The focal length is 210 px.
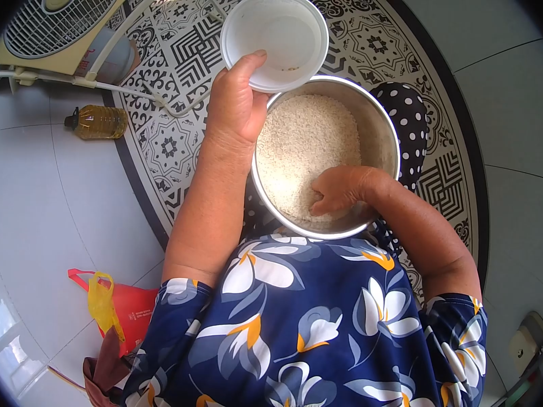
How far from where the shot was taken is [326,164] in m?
0.39

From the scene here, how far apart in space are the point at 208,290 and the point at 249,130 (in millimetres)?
195

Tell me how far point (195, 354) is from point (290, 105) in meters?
0.35

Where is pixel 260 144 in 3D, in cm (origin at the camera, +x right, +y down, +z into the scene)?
(-1.7, -9.4, 32.5)

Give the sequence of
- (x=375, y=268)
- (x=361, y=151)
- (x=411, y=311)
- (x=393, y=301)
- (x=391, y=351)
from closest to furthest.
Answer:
(x=391, y=351)
(x=411, y=311)
(x=393, y=301)
(x=375, y=268)
(x=361, y=151)

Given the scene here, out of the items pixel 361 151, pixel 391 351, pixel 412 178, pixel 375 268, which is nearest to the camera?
pixel 391 351

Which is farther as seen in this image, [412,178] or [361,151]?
[361,151]

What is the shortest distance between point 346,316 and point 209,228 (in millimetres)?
184

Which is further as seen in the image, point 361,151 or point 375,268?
point 361,151

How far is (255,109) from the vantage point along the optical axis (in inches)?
8.91

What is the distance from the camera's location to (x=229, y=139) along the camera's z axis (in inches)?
8.30

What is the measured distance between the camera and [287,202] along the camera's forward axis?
360 mm

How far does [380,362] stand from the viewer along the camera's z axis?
13.2 cm

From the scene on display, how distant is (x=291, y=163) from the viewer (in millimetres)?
348

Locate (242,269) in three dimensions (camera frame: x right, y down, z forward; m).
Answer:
(-0.033, 0.075, 0.229)

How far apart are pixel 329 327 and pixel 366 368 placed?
0.203ft

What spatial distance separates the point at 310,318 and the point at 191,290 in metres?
0.14

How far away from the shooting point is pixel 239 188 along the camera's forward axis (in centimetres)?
24.8

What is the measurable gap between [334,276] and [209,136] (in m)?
0.21

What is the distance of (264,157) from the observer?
0.33 metres

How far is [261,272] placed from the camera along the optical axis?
0.23 meters

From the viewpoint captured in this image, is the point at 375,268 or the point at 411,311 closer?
the point at 411,311

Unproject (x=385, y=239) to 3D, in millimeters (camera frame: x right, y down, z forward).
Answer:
(217, 68, 353)
